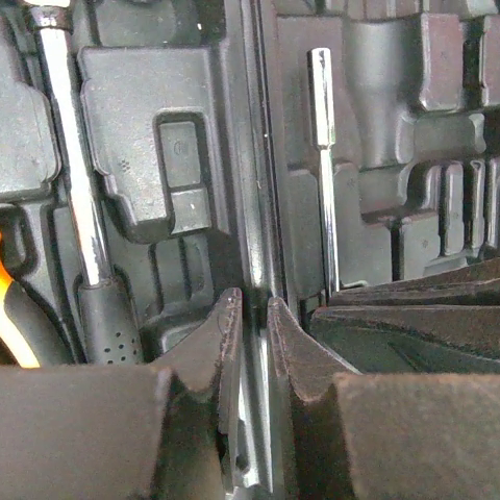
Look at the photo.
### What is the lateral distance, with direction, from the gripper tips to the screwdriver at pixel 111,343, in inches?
1.8 inches left

